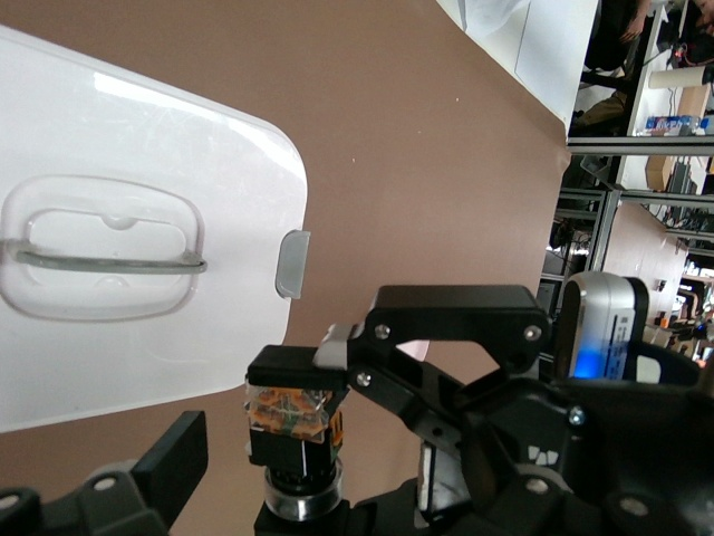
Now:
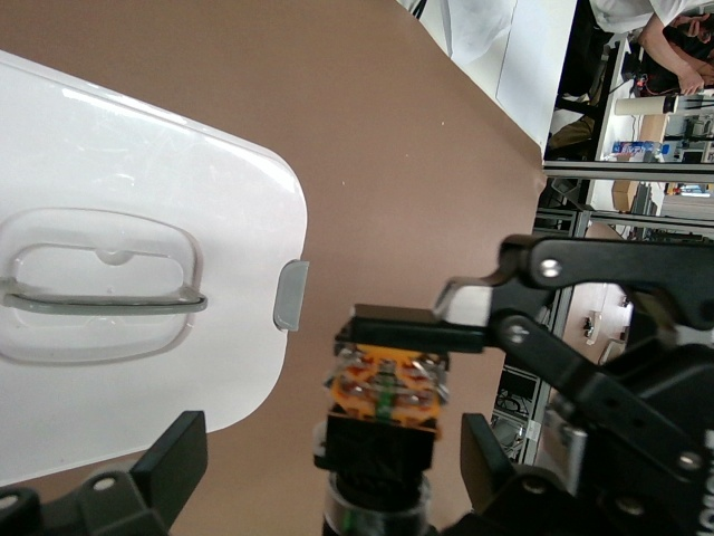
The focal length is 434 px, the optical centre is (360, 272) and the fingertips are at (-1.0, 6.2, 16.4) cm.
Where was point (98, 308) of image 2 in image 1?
[103, 268]
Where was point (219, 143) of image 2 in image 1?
[216, 115]
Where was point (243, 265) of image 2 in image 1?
[244, 233]
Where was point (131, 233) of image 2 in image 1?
[134, 201]
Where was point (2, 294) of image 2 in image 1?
[15, 251]
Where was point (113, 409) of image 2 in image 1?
[123, 363]
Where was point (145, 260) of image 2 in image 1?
[149, 226]
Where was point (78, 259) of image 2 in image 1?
[85, 223]
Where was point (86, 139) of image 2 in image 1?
[88, 110]
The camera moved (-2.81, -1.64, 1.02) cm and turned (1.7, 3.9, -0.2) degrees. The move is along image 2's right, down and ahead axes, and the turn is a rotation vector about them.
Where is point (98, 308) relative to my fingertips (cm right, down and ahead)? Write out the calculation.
Same point in image 1: (103, 268)
Lens distortion: small
Corrected for the turn = (103, 268) rotated by (-1.7, -3.9, 0.2) degrees = (61, 280)
Parallax in x = 61 - 98 = -37 px
Pixels from centre = 61 - 360 = -299 px
Depth = (focal length * move right - pixels from centre * move ahead) / parallax = (434 * (-2.81) - (-299) * 1.02) / (-37) = (-1219.54 - (-304.98)) / (-37) = -914.56 / (-37) = 24.7 cm
Right of the camera ~ -15.1 cm
Down from the camera ~ 2.1 cm
From the fingertips = (right, down, depth) - fingertips = (-15.1, 2.1, 24.7) - (-1.0, 6.2, 16.4) = (-14.1, -4.1, 8.3) cm
Would closing now pinch that exact spot? no
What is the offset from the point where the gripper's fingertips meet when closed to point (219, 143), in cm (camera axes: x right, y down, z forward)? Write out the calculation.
Same point in image 1: (216, 115)
Lens distortion: small
Corrected for the turn = (216, 115) rotated by (-1.7, -3.9, 0.2) degrees = (185, 125)
Parallax in x = 185 - 219 = -34 px
Pixels from centre = 185 - 360 = -175 px
Depth = (focal length * move right - pixels from centre * move ahead) / parallax = (434 * (-2.81) - (-175) * 1.02) / (-34) = (-1219.54 - (-178.5)) / (-34) = -1041.04 / (-34) = 30.6 cm
Right of the camera = (x - centre x) * depth / focal length = (219 - 360) * 30.6 / 434 = -9.9 cm
Down from the camera = (y - centre y) * depth / focal length = (143 - 272) * 30.6 / 434 = -9.1 cm
From the fingertips = (right, down, depth) - fingertips = (-9.9, -9.1, 30.6) - (-1.0, 6.2, 16.4) = (-8.9, -15.3, 14.2) cm
Would closing now pinch that exact spot? no
